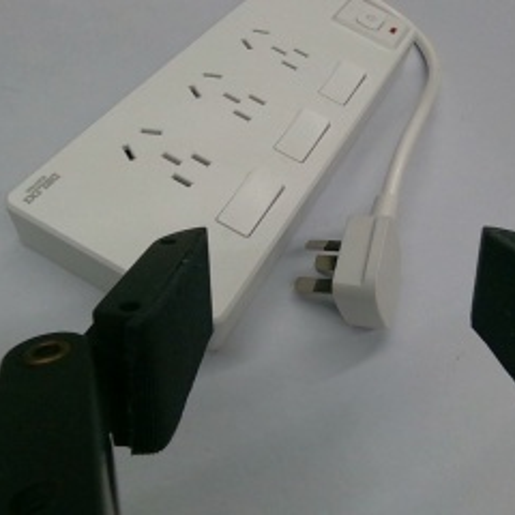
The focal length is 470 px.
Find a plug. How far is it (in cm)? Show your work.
Pixel: (359, 265)
Edges: (348, 222), (348, 322)
Apparent size = 322 - 222 = 100 px
True size ≈ 3.8 cm
Depth = focal length * true size / apparent size = 470 * 3.8 / 100 = 17.9 cm
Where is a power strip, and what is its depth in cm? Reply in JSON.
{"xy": [213, 149], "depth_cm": 18.7}
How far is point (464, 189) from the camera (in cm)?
24.3
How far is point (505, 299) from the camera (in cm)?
9.6
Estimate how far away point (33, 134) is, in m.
0.201
